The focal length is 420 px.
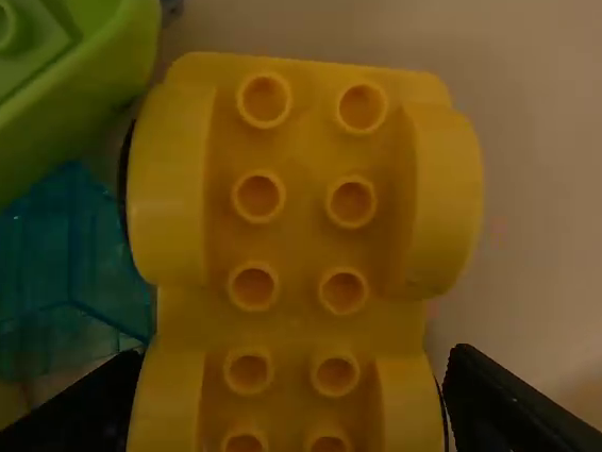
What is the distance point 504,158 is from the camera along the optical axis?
0.313ft

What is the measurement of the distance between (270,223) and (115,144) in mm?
42

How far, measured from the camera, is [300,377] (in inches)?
3.07

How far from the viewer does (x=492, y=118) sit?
9.4 cm

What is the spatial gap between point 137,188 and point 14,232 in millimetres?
33

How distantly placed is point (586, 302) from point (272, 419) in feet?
0.266

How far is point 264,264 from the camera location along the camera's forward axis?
0.237 ft

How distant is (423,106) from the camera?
2.83 inches

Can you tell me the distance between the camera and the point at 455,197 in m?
0.066

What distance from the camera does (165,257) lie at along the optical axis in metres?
0.066

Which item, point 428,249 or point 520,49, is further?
point 520,49

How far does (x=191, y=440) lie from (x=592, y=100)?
0.109 meters

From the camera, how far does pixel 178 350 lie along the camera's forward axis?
0.075 metres

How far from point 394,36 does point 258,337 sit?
0.226 ft

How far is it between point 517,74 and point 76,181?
97 mm

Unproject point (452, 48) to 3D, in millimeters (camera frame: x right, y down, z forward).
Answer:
(33, -39, 91)

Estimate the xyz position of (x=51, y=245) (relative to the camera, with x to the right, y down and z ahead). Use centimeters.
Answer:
(-4.8, 0.4, 7.8)

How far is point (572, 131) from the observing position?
0.095 meters

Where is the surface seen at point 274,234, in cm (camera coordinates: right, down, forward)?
(-0.5, 0.1, 7.3)

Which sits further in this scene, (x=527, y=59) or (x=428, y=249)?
(x=527, y=59)

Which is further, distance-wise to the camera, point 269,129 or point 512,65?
point 512,65
